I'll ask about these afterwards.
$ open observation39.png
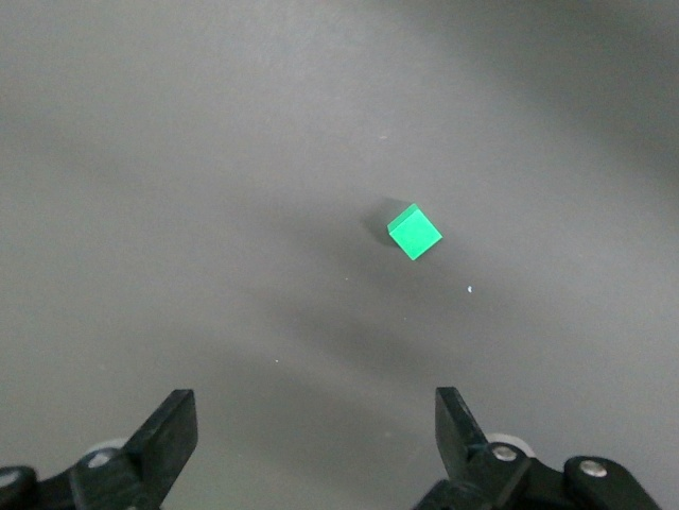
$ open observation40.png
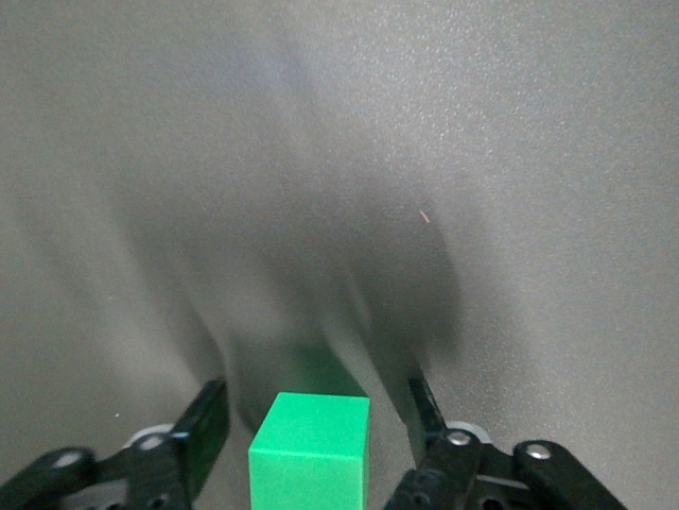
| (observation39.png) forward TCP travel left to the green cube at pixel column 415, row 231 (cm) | 22.6 |
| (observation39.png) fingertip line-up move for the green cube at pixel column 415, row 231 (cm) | 7.7 right and 6.9 up |
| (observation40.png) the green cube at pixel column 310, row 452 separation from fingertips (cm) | 4.4 |
